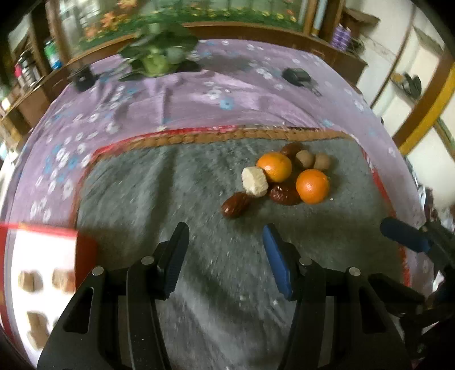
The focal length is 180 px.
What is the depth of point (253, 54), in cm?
36.6
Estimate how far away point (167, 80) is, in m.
0.256
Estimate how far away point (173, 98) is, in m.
0.239
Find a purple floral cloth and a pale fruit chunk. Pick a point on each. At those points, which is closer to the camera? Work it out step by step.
Purple floral cloth: pixel (239, 86), depth ≈ 24.4 cm
Pale fruit chunk: pixel (255, 183), depth ≈ 14.8 cm
Compare the depths: 14.8 < 24.4
Closer to the camera: pale fruit chunk
